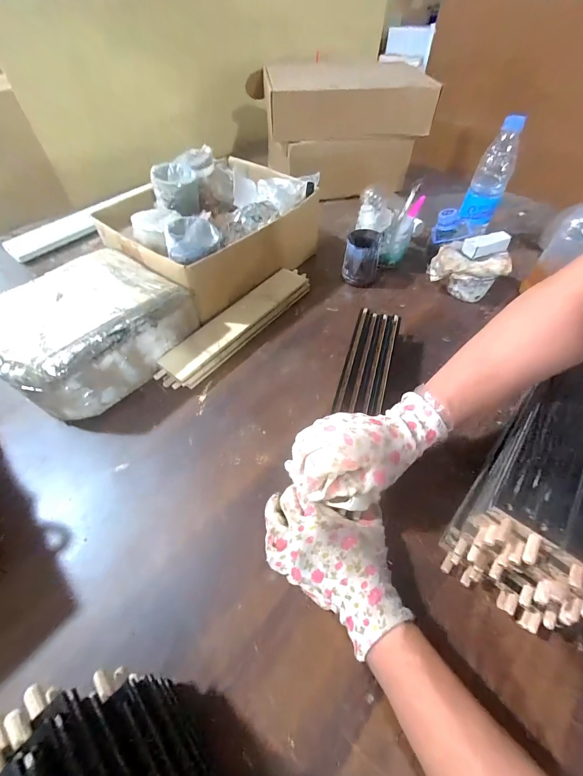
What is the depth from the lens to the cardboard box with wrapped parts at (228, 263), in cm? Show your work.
Opposite edges: (148, 268), (319, 189)
Physical span across the view ~ 34.0 cm
Apparent span = sqrt((319 - 148)**2 + (268 - 189)**2) = 188 px
Focal length ~ 320 px
Depth = focal length * physical span / apparent span = 320 * 34.0 / 188 = 57.9 cm
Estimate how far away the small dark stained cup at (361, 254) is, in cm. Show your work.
Opposite edges: (365, 229), (357, 287)
Physical span across the view ~ 10.9 cm
Apparent span = sqrt((365 - 357)**2 + (287 - 229)**2) = 59 px
Depth = focal length * physical span / apparent span = 320 * 10.9 / 59 = 59.1 cm
